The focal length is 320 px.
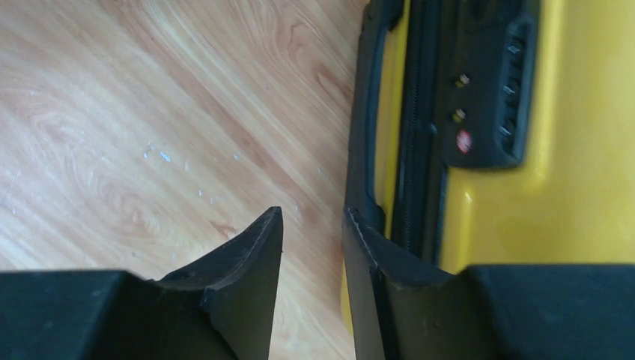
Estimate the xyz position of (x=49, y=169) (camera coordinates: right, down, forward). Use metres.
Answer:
(-0.185, -0.006, 0.221)

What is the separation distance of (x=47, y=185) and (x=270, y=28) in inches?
8.16

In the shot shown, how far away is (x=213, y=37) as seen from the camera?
25.9 centimetres

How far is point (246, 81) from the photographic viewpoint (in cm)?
26.9

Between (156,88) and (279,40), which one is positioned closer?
(156,88)

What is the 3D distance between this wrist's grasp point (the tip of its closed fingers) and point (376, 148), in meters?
0.09

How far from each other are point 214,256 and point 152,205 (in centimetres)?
18.2

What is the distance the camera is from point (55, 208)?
0.22 meters

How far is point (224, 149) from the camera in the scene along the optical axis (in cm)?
26.4

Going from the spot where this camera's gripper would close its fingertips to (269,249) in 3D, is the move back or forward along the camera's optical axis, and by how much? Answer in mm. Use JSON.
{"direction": "back", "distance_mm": 38}

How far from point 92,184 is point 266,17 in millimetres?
191

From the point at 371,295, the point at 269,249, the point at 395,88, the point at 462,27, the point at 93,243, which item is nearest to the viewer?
the point at 371,295

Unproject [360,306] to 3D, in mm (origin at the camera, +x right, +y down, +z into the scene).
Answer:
(14, 39, 99)

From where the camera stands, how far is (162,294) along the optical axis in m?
0.04

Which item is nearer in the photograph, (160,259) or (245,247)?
(245,247)

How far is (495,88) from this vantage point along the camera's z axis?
146mm

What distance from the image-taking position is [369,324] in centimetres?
8.3

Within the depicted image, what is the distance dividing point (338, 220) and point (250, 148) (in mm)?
105

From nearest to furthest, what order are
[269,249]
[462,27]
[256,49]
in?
[269,249], [462,27], [256,49]

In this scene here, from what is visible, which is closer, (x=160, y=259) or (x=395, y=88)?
(x=395, y=88)

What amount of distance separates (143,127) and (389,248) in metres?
0.22

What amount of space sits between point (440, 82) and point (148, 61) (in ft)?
0.69

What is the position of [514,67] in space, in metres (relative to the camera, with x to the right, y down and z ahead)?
(0.091, -0.050, 0.144)

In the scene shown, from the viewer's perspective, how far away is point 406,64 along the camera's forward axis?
0.20 metres

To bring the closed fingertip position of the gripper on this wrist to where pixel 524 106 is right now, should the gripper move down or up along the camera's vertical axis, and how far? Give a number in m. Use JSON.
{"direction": "up", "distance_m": 0.050}

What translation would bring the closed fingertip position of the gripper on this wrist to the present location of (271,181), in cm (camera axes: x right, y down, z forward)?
(-3.1, -1.6, 12.9)

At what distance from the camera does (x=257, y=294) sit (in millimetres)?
92
